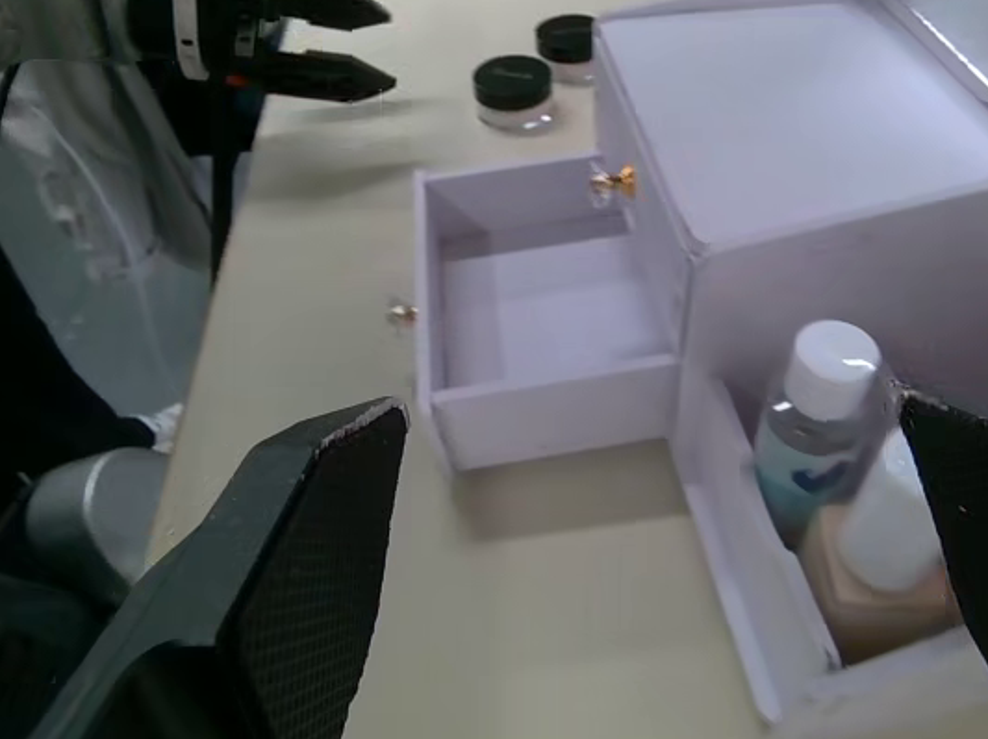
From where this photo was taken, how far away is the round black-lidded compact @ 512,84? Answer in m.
0.470 m
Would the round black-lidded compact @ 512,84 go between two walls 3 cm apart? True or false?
False
